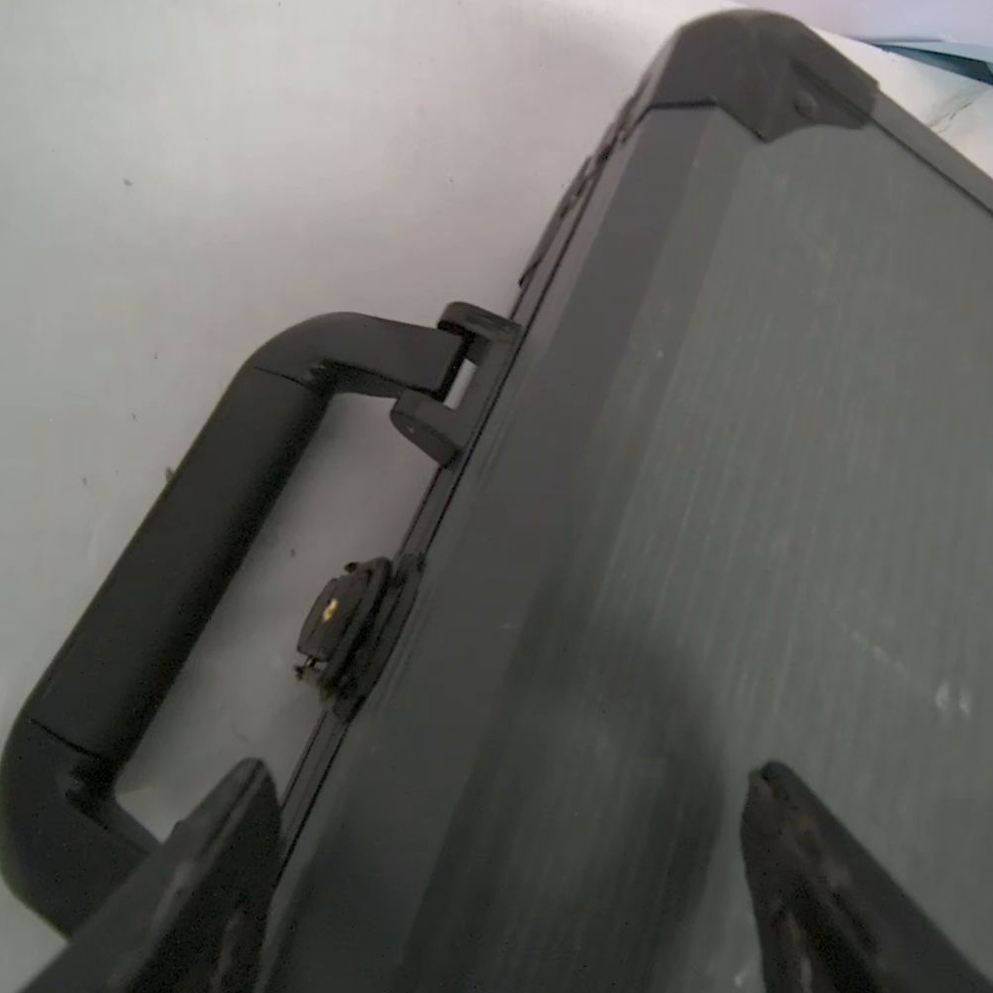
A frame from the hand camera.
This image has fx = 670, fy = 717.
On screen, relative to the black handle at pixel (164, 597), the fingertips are lower.
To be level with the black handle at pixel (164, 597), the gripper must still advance 4.7 centimeters.
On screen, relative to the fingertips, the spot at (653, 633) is higher.
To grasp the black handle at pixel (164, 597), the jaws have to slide left.
